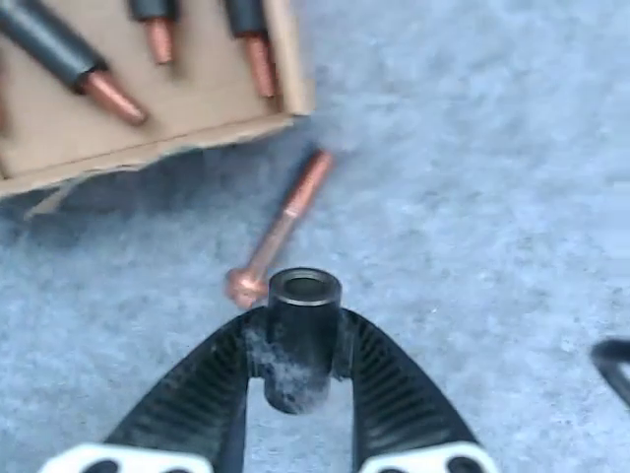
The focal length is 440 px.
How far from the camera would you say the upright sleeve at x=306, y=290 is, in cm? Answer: Roughly 11 centimetres.
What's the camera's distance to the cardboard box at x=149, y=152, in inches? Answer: 6 inches, roughly.
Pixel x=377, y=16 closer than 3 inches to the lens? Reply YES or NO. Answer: NO
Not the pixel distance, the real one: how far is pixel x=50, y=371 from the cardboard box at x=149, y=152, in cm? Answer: Just about 15 centimetres.
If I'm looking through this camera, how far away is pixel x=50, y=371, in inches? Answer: Pixel x=50, y=371 sits about 9 inches away.
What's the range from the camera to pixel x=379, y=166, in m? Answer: Roughly 0.18 metres from the viewpoint.
